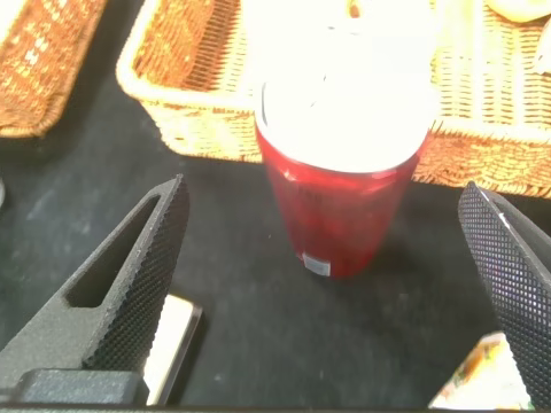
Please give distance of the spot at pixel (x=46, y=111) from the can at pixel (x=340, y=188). 27.7 centimetres.
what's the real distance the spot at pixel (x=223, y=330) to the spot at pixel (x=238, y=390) 3.5 centimetres.
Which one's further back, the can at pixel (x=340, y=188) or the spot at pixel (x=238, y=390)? The spot at pixel (x=238, y=390).
